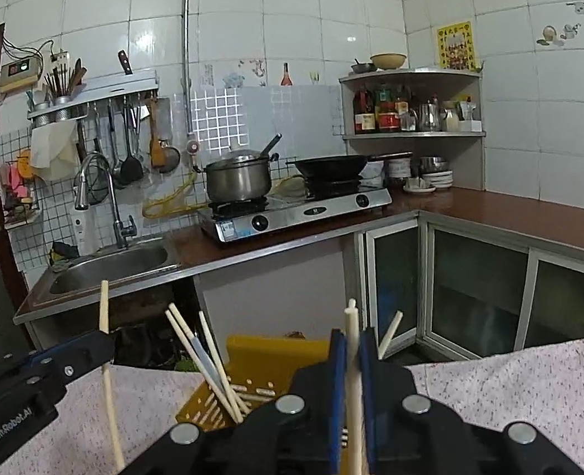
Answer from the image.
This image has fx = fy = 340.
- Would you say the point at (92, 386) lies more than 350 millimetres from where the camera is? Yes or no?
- Yes.
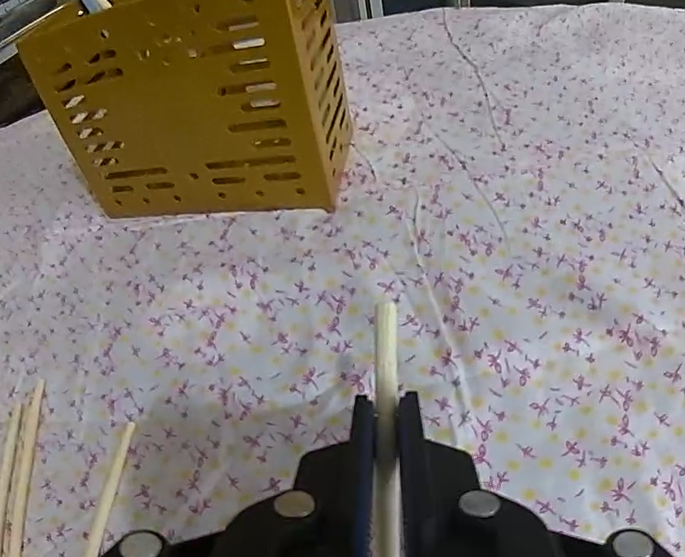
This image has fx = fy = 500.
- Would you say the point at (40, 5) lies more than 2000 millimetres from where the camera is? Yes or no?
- No.
